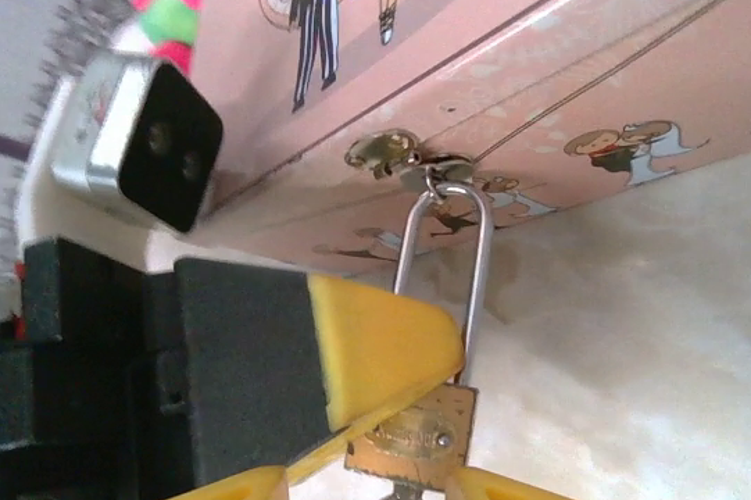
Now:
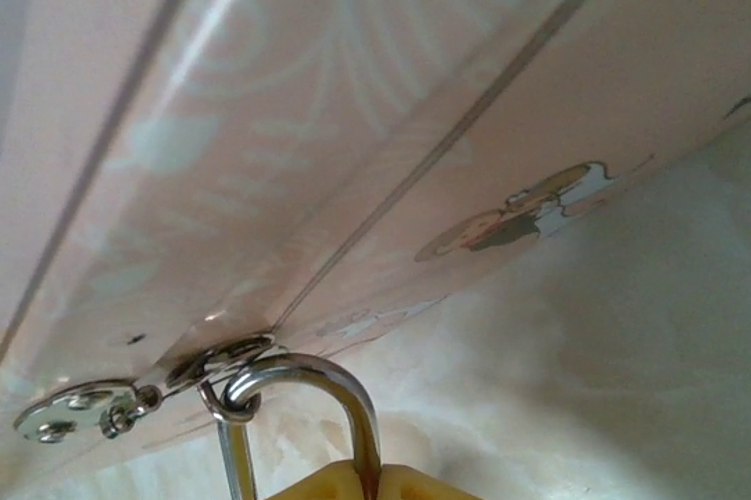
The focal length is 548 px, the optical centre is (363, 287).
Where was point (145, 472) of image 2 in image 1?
hidden
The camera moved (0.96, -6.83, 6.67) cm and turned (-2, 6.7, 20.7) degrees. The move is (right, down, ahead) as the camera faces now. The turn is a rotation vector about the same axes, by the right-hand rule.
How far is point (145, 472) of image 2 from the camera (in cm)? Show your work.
Match in image 1: hidden, so can't triangulate
Depth by eye ≈ 24.9 cm
